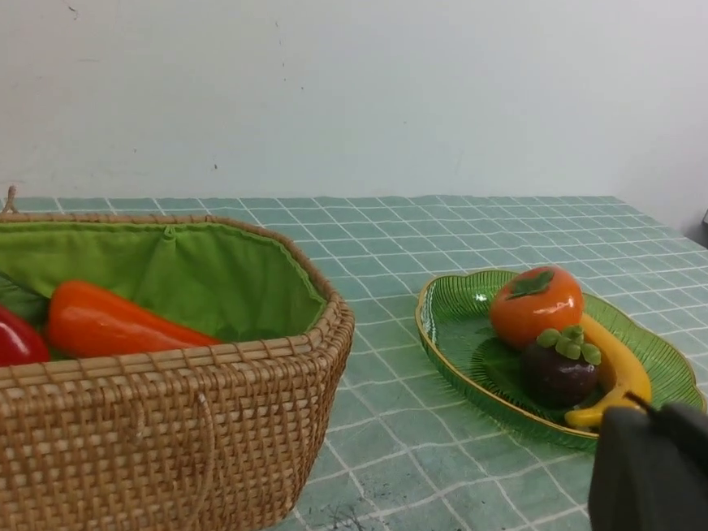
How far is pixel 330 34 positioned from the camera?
83.2 cm

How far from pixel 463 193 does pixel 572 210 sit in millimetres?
210

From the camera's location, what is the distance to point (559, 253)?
0.984 metres

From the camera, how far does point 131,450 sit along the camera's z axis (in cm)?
34.2

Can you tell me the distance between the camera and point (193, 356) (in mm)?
353

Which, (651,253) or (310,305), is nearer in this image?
(310,305)

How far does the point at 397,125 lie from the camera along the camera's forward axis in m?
0.952

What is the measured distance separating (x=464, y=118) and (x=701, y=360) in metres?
0.433

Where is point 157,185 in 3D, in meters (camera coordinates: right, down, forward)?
(-0.217, -0.089, 0.817)

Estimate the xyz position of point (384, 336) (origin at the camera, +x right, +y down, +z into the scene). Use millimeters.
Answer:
(28, 66, 676)

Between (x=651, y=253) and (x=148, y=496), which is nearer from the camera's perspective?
(x=148, y=496)

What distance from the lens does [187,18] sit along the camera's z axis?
2.430 ft

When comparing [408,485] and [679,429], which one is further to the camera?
[408,485]

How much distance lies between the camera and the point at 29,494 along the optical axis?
12.76 inches

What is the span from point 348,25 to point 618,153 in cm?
59.7

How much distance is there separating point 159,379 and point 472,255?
0.615m

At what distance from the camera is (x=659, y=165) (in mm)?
1300

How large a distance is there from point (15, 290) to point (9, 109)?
1.222 ft

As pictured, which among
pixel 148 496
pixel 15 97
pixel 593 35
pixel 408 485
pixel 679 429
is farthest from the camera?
pixel 593 35

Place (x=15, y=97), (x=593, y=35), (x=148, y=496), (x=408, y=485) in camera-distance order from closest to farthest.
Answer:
(x=148, y=496) → (x=408, y=485) → (x=15, y=97) → (x=593, y=35)

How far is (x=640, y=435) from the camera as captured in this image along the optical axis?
4.05 inches

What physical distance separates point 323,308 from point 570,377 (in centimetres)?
25.9

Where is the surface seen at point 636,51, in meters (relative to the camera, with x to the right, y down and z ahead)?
(0.426, -0.322, 1.107)
